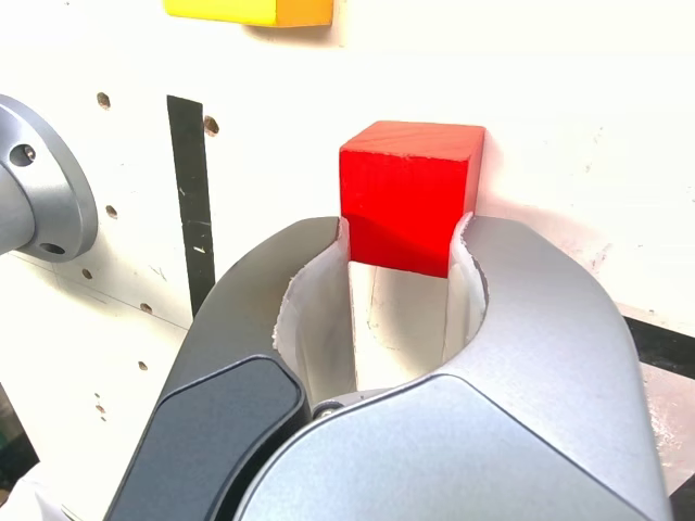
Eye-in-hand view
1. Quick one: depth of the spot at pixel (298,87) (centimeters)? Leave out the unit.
16.9
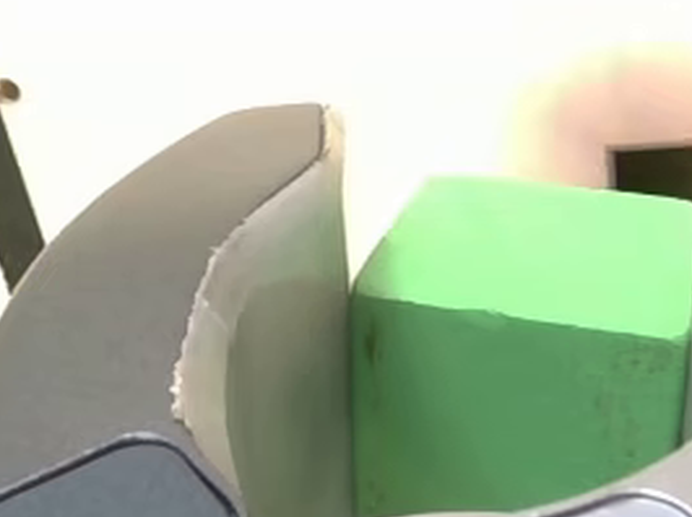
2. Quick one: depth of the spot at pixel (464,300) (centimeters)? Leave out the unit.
11.0
